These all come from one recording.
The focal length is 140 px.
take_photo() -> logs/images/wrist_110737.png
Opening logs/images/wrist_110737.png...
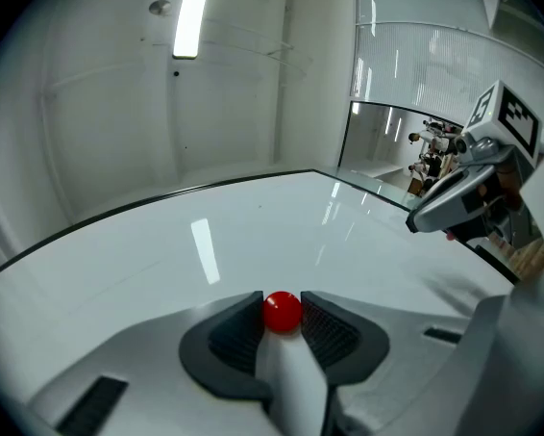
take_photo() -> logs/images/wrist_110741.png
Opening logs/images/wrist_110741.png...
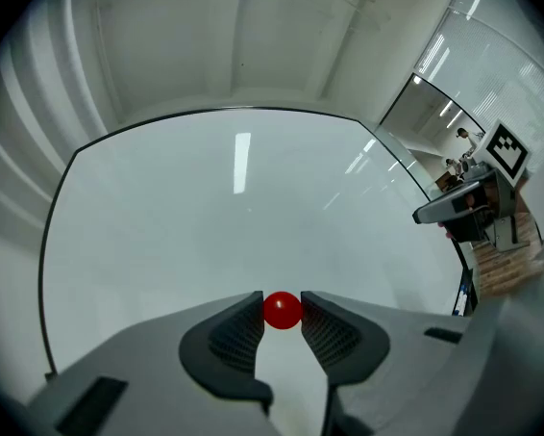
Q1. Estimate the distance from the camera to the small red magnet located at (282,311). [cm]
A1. 9.6 centimetres

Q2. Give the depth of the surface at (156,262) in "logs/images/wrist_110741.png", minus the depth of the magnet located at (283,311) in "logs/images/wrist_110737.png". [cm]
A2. 7.8 centimetres

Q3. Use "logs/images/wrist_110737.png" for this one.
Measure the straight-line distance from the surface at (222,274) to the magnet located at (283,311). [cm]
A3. 6.9 centimetres

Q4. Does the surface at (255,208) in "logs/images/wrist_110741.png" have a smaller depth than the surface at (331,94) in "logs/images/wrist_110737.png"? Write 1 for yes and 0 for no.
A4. 1

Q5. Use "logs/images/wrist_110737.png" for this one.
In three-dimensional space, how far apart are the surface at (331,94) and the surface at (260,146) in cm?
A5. 139.8 centimetres

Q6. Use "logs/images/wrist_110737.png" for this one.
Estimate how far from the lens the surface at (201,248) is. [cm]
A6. 15.6 centimetres

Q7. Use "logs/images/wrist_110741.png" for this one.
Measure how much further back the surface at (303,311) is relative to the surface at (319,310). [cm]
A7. 2.1 centimetres

